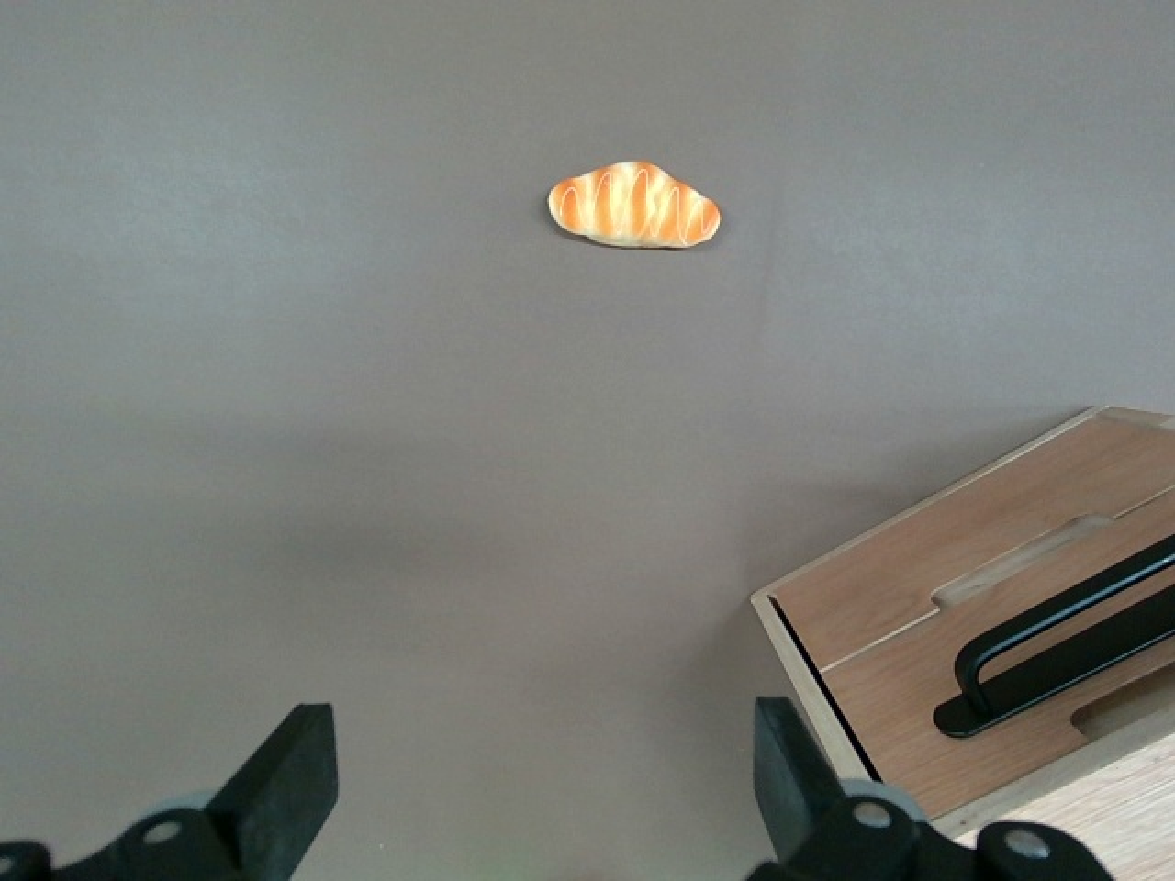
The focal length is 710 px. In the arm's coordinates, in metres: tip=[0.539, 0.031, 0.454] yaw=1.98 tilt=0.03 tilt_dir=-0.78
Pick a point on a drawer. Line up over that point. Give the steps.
Drawer: pixel (871, 624)
Going straight down, the gripper lands at: (590, 418)
Offset right in the picture: about 0.190 m
Offset up in the picture: about -0.122 m
Picture right, in the arm's axes = (cos(yaw), sin(yaw)) = (cos(1.98), sin(1.98)) = (-0.398, 0.917)
Picture up, in the arm's axes = (-sin(yaw), cos(yaw)) = (-0.917, -0.398)
Move = offset right * picture right + offset up * picture up = 0.190 * (-0.398, 0.917) + (-0.122) * (-0.917, -0.398) = (0.036, 0.223) m
Goal = tip + move = (0.539, 0.031) + (0.036, 0.223) = (0.575, 0.254) m
Length of the move = sqrt(0.036^2 + 0.223^2) = 0.226 m
Already lined up (within 0.02 m)? 0.226 >= 0.02, so no
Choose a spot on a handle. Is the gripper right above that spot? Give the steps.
Handle: pixel (1141, 624)
Going straight down, the gripper lands at: (590, 418)
Offset right in the picture: about 0.279 m
Offset up in the picture: about -0.071 m
Picture right, in the arm's axes = (cos(yaw), sin(yaw)) = (cos(1.98), sin(1.98)) = (-0.398, 0.917)
Picture up, in the arm's axes = (-sin(yaw), cos(yaw)) = (-0.917, -0.398)
Move = offset right * picture right + offset up * picture up = 0.279 * (-0.398, 0.917) + (-0.071) * (-0.917, -0.398) = (-0.046, 0.284) m
Goal = tip + move = (0.539, 0.031) + (-0.046, 0.284) = (0.493, 0.315) m
Length of the move = sqrt((-0.046)^2 + 0.284^2) = 0.288 m
Lined up (within 0.02 m)? 0.288 >= 0.02, so no
